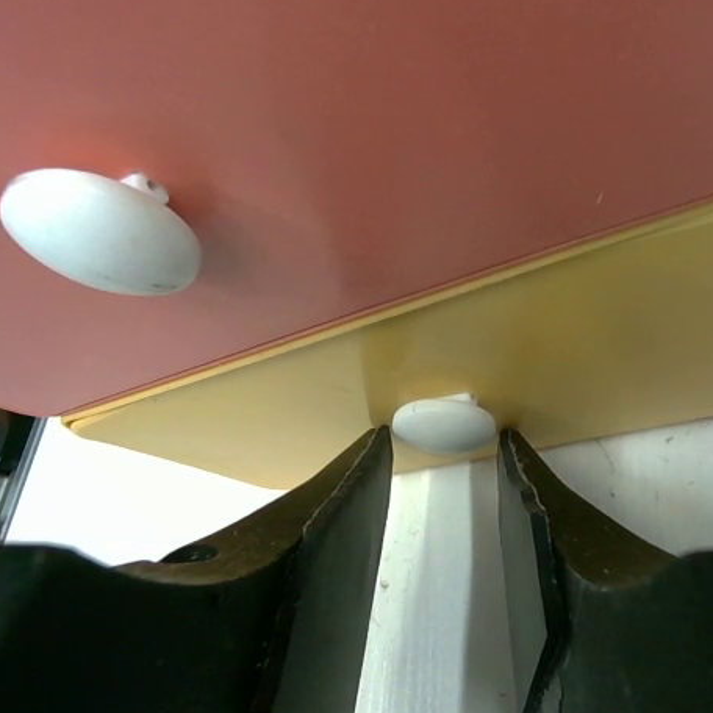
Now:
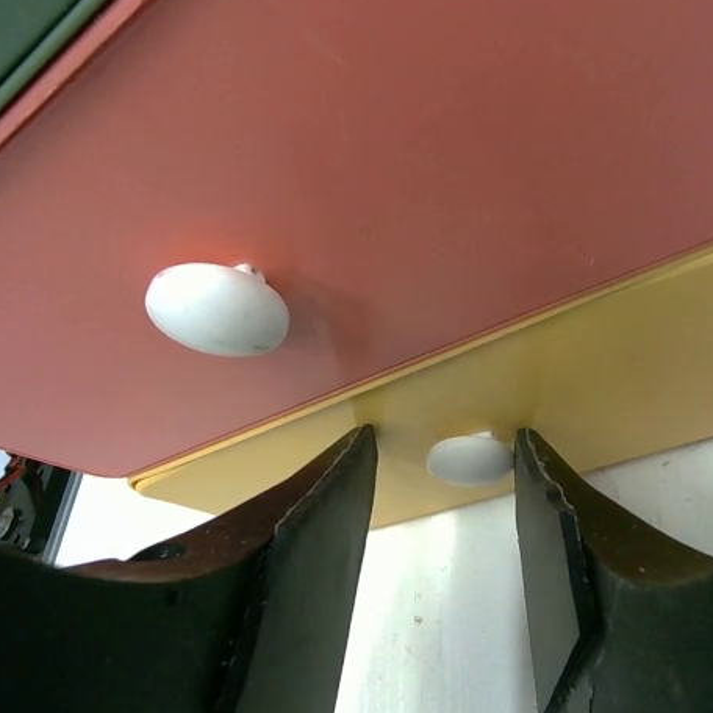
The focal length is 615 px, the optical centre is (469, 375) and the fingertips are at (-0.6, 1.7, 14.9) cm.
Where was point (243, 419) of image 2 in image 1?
[173, 365]
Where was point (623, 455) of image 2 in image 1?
[622, 427]
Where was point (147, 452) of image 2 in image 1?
[74, 390]
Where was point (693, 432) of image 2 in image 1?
[706, 407]
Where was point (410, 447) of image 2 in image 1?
[375, 405]
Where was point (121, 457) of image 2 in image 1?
[46, 395]
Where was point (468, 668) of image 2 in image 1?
[433, 643]
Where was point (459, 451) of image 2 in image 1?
[433, 416]
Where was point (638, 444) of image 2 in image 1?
[641, 417]
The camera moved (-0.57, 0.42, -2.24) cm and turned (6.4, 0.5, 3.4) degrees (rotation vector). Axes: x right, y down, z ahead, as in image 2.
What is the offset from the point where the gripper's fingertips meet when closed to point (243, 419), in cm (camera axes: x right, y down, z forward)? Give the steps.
In image 1: (173, 365)
Lens distortion: small
Without the rotation = (173, 365) rotated by (-6.4, -0.5, -3.4) degrees = (167, 452)
Shift in x = 167 − 243 = -76 px
Pixels from centre = 167 − 469 = -302 px
Depth = (focal length × move right − pixels from centre × move ahead) / shift = (615 × (-0.57) − (-302) × (-2.24)) / (-76) = (-350.55 − 676.48) / (-76) = -1027.03 / (-76) = 13.5 cm
Right of the camera = (x − centre x) × depth / focal length = (243 − 469) × 13.5 / 615 = -5.0 cm
Down from the camera = (y − centre y) × depth / focal length = (419 − 375) × 13.5 / 615 = 1.0 cm
From the fingertips = (right, down, depth) − fingertips = (-5.0, 1.0, 13.5) − (-0.6, 1.7, 14.9) = (-4.4, -0.7, -1.4) cm
Between the fingers? maybe
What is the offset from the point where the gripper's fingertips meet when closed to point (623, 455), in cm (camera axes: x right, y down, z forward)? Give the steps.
In image 1: (622, 427)
Lens distortion: small
Without the rotation = (622, 427) rotated by (-6.4, -0.5, -3.4) degrees = (623, 488)
Shift in y = 488 − 455 = 33 px
Pixels from centre = 488 − 375 = 113 px
Depth = (focal length × move down − pixels from centre × move ahead) / shift = (615 × 0.42 − 113 × (-2.24)) / 33 = (258.3 − (-253.12)) / 33 = 511.42 / 33 = 15.5 cm
Right of the camera = (x − centre x) × depth / focal length = (623 − 469) × 15.5 / 615 = 3.9 cm
Down from the camera = (y − centre y) × depth / focal length = (455 − 375) × 15.5 / 615 = 2.0 cm
From the fingertips = (right, down, depth) − fingertips = (3.9, 2.0, 15.5) − (-0.6, 1.7, 14.9) = (4.5, 0.3, 0.6) cm
Between the fingers? maybe
